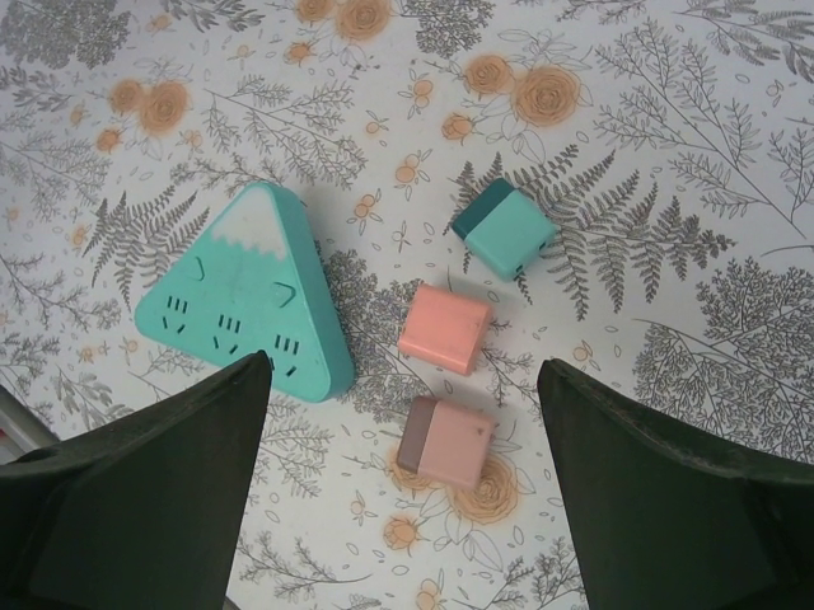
**Question:** If a tool sweeps the teal triangular socket leftward in the camera image, does the teal triangular socket get closer to the pink square block @ <445, 327>?
**Answer:** No

**Question:** If the teal triangular socket were pushed to the left in the image, would it end up nearer the photo's centre?
**Answer:** No

